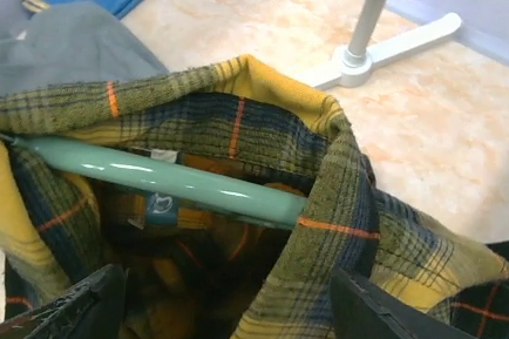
How far do the fingertips need to slide left or right to match up with the yellow-and-black plaid shirt at pixel 327,252?
A. 3.2 cm to the right
B. 3.2 cm to the left

A.

how much further forward from the gripper tips to the yellow-and-black plaid shirt at pixel 327,252

0.5 cm.

